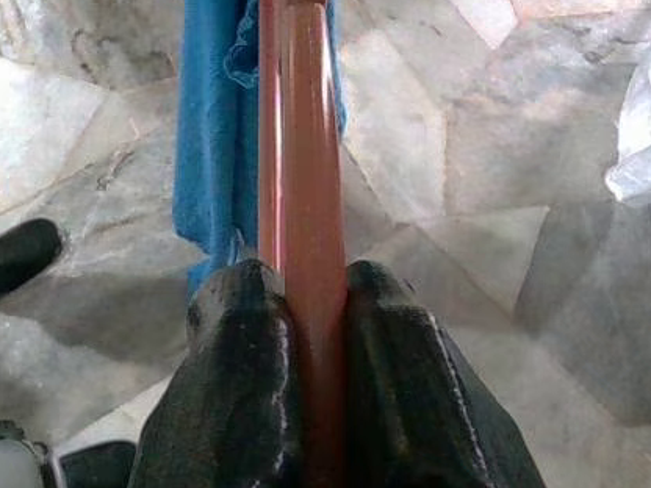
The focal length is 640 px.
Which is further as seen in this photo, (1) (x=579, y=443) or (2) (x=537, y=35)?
(2) (x=537, y=35)

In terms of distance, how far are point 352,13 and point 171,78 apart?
27.6cm

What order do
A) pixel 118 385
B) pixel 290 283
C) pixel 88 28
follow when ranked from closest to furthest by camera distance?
1. pixel 290 283
2. pixel 118 385
3. pixel 88 28

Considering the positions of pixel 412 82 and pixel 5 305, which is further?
pixel 412 82

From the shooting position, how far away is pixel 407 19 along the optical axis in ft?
3.04

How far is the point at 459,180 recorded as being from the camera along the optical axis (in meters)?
0.85

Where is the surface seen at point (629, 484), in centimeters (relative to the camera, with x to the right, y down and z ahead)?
(35.0, 27.9, 75.9)

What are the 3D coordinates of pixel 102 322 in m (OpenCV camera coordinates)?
(-0.263, 0.093, 0.721)

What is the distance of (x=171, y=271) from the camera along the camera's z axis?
2.462 feet

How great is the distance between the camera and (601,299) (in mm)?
827

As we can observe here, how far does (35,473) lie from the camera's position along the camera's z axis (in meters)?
0.38

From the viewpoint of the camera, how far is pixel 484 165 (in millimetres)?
865

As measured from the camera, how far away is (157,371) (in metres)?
0.71

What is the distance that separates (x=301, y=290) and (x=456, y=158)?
0.81m

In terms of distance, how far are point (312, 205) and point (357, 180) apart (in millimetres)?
743

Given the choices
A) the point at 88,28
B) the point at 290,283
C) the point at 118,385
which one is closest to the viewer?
the point at 290,283

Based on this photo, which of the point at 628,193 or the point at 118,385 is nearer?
the point at 118,385

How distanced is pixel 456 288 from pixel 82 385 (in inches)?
18.29

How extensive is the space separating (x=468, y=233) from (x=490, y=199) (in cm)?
5.8

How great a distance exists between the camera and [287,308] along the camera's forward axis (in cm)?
8.1

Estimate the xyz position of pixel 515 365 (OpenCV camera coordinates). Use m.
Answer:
(0.227, 0.148, 0.786)

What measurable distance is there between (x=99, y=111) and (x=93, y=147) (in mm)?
53

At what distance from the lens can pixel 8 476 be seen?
1.135 feet
